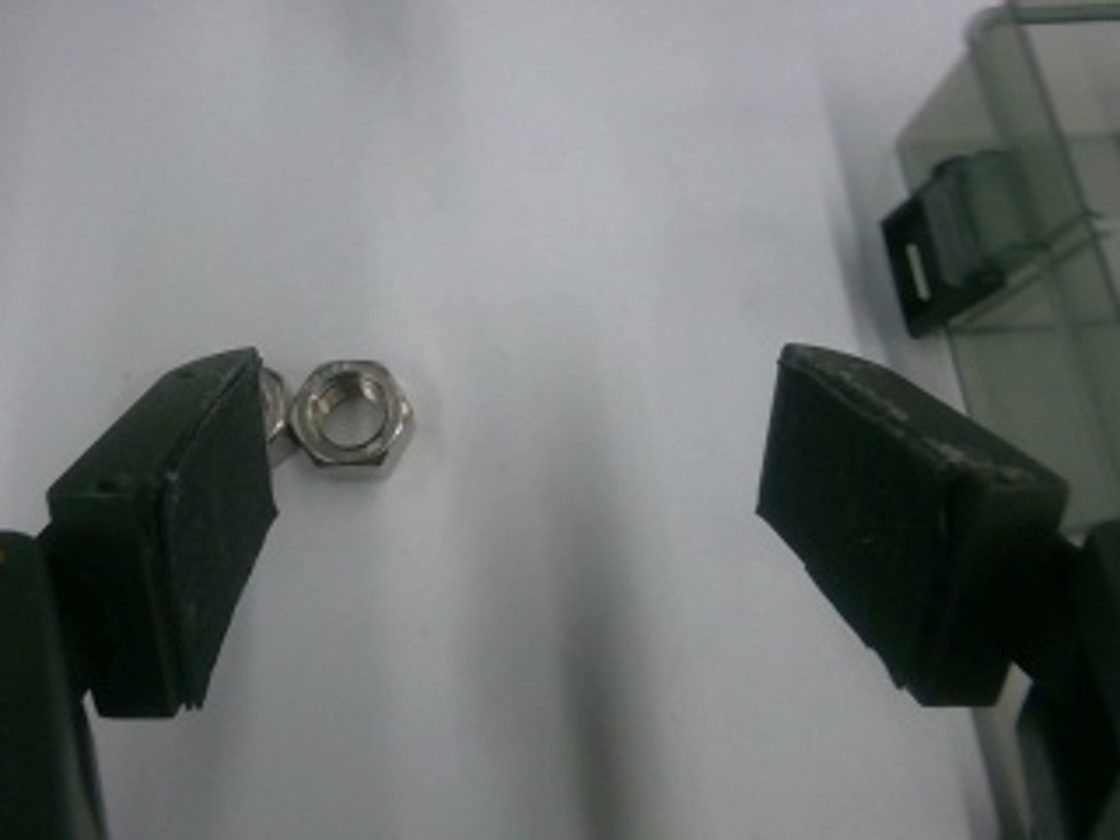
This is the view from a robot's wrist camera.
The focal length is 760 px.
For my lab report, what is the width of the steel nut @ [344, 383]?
2.2 cm
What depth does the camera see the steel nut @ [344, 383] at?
14.6 cm
